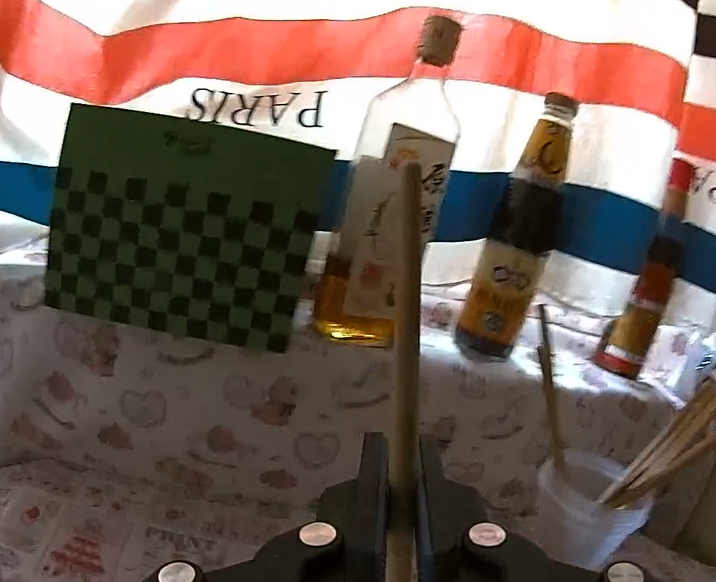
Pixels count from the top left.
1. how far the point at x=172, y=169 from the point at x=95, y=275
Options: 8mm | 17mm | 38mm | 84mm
84mm
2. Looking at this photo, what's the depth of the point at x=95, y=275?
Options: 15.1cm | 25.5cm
25.5cm
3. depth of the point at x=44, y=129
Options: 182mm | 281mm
281mm
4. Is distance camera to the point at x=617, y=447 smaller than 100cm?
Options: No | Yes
Yes
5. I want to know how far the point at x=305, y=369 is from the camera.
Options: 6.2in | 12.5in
12.5in
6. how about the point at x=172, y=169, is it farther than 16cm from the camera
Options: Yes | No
Yes
